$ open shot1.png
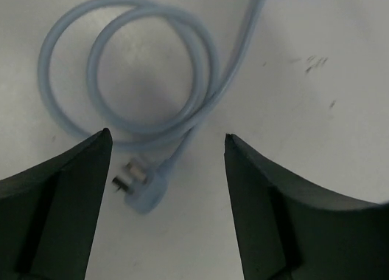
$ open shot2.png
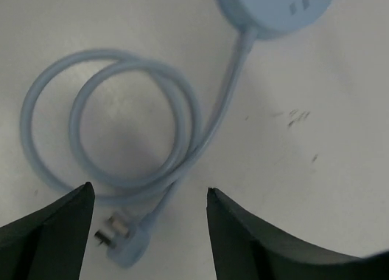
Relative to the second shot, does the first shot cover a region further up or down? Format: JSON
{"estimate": "down"}
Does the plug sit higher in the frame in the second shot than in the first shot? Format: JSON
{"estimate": "no"}
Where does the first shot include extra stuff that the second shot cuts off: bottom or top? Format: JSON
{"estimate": "bottom"}
